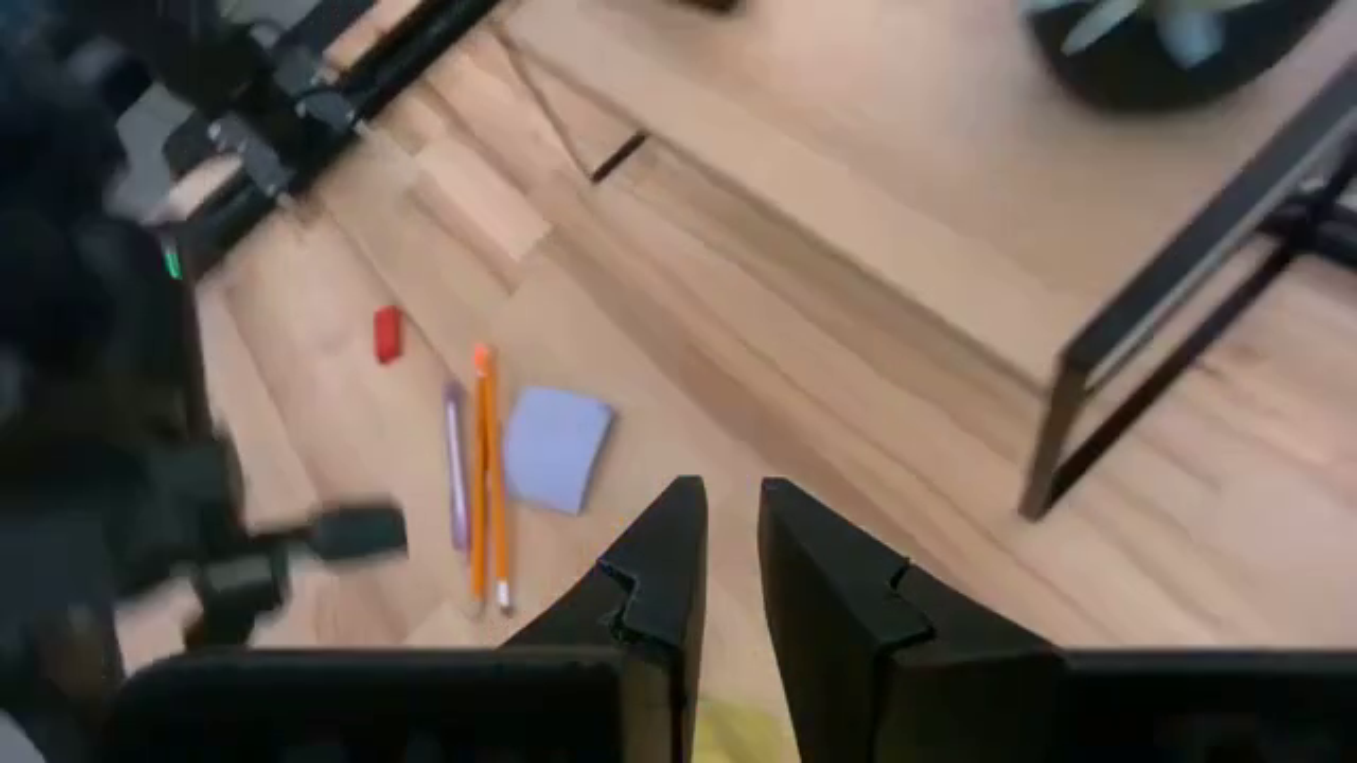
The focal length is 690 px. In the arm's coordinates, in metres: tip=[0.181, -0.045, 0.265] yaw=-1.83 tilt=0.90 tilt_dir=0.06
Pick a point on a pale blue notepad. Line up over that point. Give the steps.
Pale blue notepad: at (556, 444)
Spot straight below the gripper: (898, 668)
Error right in the picture ≈ -0.197 m
Error up in the picture ≈ 0.142 m
Picture right, in the arm's axes = (cos(yaw), sin(yaw)) = (cos(-1.83), sin(-1.83)) = (-0.256, -0.967)
Picture up, in the arm's axes = (-sin(yaw), cos(yaw)) = (0.967, -0.256)
Move = error right × picture right + error up × picture up = -0.197 × (-0.256, -0.967) + 0.142 × (0.967, -0.256) = (0.188, 0.154) m
Target = tip + move = (0.181, -0.045) + (0.188, 0.154) = (0.369, 0.109) m
Distance to move = √(0.188² + 0.154²) = 0.243 m
Lined up to begin with (within 0.02 m)? 0.243 ≥ 0.02, so no
